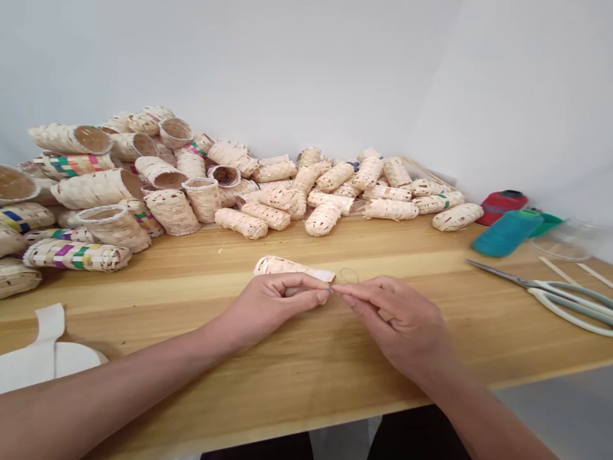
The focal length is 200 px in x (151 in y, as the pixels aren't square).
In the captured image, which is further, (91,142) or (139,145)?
(139,145)

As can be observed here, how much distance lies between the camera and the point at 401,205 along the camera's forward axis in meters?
0.45

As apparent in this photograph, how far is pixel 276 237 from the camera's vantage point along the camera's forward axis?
0.41 m

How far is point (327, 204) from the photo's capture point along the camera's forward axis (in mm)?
445

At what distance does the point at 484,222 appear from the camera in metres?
0.47

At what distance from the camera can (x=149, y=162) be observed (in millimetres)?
374

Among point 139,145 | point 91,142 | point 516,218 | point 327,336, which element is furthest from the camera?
point 139,145

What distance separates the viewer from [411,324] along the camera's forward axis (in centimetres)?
16.8

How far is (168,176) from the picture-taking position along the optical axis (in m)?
0.43

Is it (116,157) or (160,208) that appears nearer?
(160,208)

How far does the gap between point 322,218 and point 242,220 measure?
0.15 metres

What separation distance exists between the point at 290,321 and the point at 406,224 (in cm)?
37.3

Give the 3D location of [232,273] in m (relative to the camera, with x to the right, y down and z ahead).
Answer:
(-0.117, 0.091, 0.312)

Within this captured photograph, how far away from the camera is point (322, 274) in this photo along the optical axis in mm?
253

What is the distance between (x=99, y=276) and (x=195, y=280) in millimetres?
157

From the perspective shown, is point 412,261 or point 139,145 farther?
point 139,145

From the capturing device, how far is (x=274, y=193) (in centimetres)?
39.3

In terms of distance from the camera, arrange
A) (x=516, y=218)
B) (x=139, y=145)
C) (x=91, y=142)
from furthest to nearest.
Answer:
(x=139, y=145), (x=91, y=142), (x=516, y=218)

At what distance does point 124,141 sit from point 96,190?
0.471ft

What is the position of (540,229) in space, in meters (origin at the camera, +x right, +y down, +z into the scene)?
(0.456, -0.002, 0.414)

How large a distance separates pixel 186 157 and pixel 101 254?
0.32m

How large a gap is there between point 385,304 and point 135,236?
403 millimetres

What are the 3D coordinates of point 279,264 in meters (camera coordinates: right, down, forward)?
(-0.037, 0.063, 0.275)
